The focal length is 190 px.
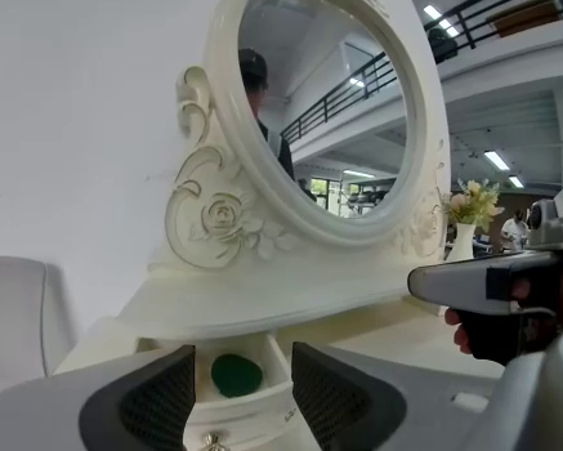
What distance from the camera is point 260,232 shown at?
0.990 feet

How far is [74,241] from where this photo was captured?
223 millimetres

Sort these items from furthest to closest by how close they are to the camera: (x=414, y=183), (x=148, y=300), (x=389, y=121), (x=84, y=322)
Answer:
(x=389, y=121) → (x=414, y=183) → (x=84, y=322) → (x=148, y=300)

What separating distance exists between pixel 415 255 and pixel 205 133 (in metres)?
0.527

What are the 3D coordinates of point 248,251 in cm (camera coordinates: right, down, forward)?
(-5.1, 4.1, 29.7)

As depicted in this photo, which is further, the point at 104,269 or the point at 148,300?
the point at 104,269

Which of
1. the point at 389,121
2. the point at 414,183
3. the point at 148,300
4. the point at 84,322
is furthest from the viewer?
the point at 389,121

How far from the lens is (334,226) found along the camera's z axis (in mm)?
333

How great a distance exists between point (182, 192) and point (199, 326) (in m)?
0.182

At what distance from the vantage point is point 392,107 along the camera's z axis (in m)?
2.622

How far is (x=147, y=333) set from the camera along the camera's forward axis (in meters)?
0.132

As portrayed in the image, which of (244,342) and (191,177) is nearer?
(244,342)

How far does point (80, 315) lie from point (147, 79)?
1.450ft

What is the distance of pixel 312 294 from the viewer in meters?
0.255

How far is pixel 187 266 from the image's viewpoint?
0.847 feet

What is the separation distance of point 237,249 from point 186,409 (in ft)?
0.760

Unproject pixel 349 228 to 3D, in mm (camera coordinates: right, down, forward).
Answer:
(122, 5, 347)

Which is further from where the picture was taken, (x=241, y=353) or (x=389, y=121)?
(x=389, y=121)

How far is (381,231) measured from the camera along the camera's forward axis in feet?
1.271

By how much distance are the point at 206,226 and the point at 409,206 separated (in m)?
0.431

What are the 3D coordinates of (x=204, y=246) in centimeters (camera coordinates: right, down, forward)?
(-11.2, 3.0, 26.7)

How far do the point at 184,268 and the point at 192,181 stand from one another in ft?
0.424

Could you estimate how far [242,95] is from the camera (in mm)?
258
